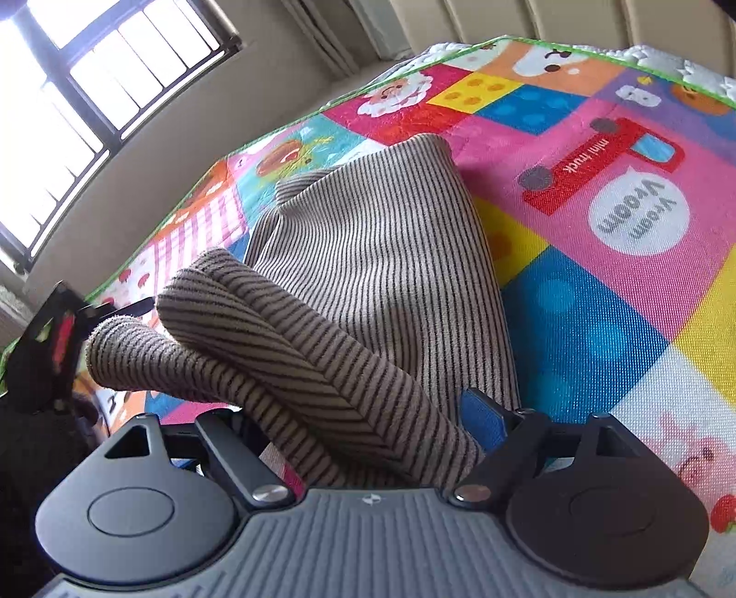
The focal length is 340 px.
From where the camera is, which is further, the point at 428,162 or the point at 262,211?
the point at 262,211

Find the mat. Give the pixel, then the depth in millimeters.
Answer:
[598,285], 165 millimeters

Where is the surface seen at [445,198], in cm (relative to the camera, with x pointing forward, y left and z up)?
(18.4, -4.2, 6.5)

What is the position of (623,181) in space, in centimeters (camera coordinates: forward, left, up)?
(18.8, -18.3, 9.6)

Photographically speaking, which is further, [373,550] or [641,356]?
[641,356]

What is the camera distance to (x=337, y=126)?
46.6 cm

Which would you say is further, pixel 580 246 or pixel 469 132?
pixel 469 132

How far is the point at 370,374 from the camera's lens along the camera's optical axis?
0.407 feet

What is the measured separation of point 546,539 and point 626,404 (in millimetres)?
127

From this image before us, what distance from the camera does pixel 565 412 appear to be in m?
0.142

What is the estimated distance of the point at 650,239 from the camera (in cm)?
15.9

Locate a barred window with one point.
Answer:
[92, 83]

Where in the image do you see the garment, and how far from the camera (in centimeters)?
(368, 276), 18.0 centimeters

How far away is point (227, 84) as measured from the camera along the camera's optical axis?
3.568 feet

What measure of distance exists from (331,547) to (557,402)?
0.140 m

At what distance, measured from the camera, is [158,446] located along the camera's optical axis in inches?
2.57

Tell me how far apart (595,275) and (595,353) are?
5.0 centimetres

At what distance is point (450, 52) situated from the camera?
1.703 ft

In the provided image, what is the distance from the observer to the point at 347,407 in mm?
116

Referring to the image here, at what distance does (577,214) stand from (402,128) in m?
0.256
